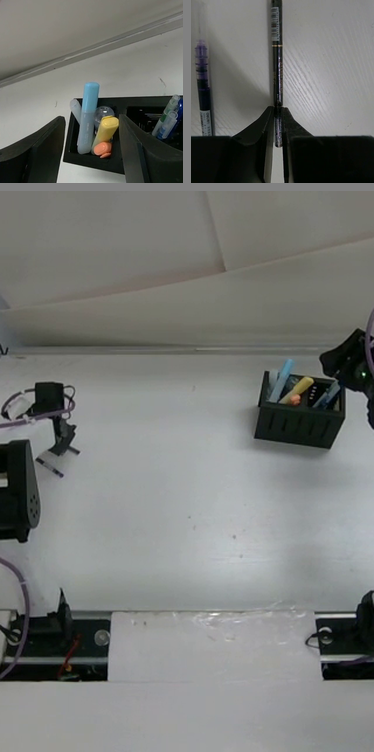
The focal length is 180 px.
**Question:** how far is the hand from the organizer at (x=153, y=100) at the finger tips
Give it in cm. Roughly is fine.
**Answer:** 13 centimetres

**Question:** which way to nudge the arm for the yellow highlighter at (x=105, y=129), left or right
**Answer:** right

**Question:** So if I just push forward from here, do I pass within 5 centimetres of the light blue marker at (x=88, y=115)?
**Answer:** no

